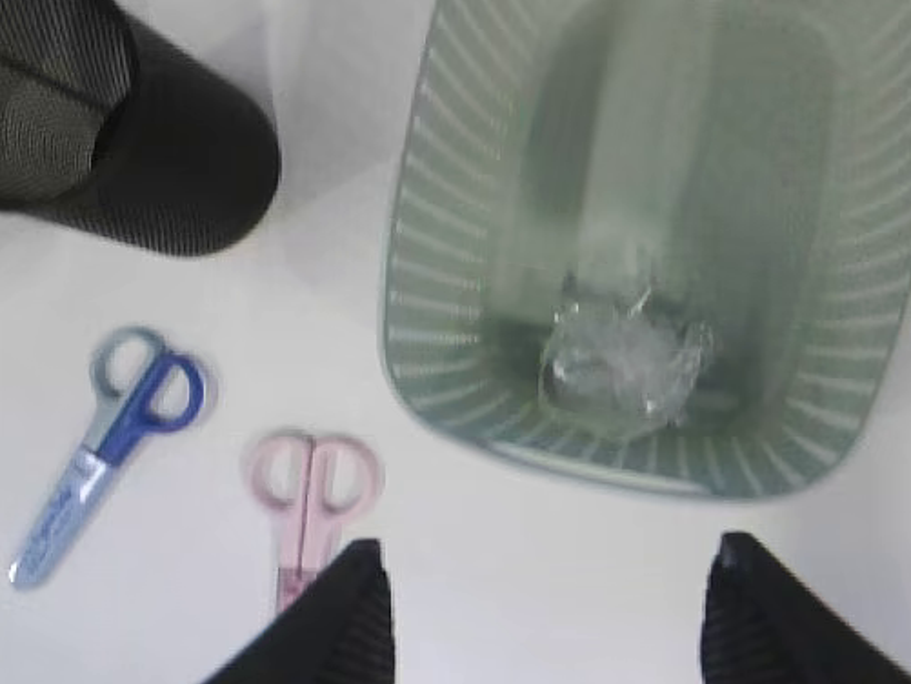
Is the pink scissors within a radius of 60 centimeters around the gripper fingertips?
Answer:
Yes.
